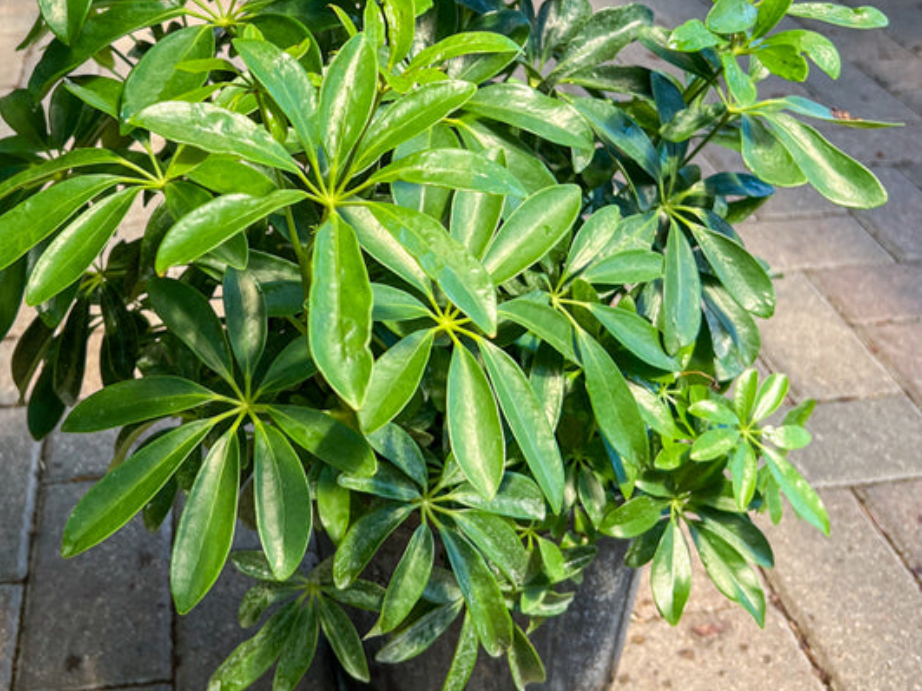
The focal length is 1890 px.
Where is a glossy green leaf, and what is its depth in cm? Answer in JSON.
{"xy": [341, 311], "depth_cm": 149.6}
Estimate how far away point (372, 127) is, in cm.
157.8
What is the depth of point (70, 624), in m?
2.40
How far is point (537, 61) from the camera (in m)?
1.96
